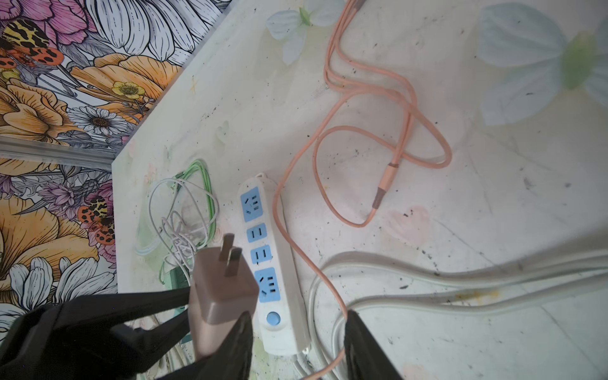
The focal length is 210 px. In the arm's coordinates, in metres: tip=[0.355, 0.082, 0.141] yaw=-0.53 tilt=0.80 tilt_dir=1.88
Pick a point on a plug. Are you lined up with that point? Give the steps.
Plug: at (224, 289)
Where the gripper would land if lowered vertically: (378, 264)
Error right in the image ~ -0.033 m
Error up in the image ~ 0.011 m, after correcting for the viewing angle (in raw pixels, the point is below the landing spot)
Image right, in the arm's axes = (cos(yaw), sin(yaw)) = (cos(-0.53), sin(-0.53)) = (0.863, -0.506)
Image up, in the arm's axes = (-sin(yaw), cos(yaw)) = (0.506, 0.863)
Move = error right * image right + error up * image up = -0.033 * (0.863, -0.506) + 0.011 * (0.506, 0.863) = (-0.023, 0.026) m
Target = tip + move = (0.355, 0.082) + (-0.023, 0.026) = (0.332, 0.108) m
Length of the move = sqrt((-0.023)**2 + 0.026**2) = 0.035 m
Lined up (within 0.02 m)? 0.035 >= 0.02, so no
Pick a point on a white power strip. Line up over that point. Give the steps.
White power strip: at (267, 250)
Where the gripper would land if lowered vertically: (378, 264)
Error right in the image ~ -0.118 m
Error up in the image ~ 0.004 m
Image right, in the arm's axes = (cos(yaw), sin(yaw)) = (cos(-0.53), sin(-0.53)) = (0.863, -0.506)
Image up, in the arm's axes = (-sin(yaw), cos(yaw)) = (0.506, 0.863)
Move = error right * image right + error up * image up = -0.118 * (0.863, -0.506) + 0.004 * (0.506, 0.863) = (-0.100, 0.063) m
Target = tip + move = (0.355, 0.082) + (-0.100, 0.063) = (0.255, 0.145) m
Length of the move = sqrt((-0.100)**2 + 0.063**2) = 0.118 m
Lined up before moving (within 0.02 m)? 0.118 >= 0.02, so no
